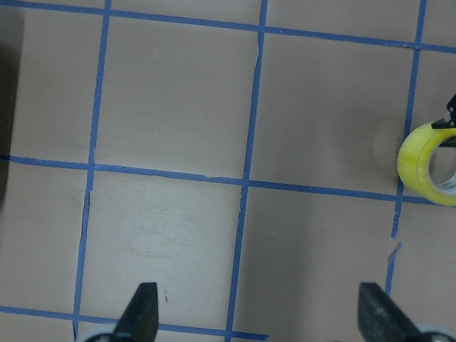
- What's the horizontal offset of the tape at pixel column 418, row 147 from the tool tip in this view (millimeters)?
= 238 right
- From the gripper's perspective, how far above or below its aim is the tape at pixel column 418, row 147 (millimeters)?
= 58 up
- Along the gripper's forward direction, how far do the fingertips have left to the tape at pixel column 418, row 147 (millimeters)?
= 293
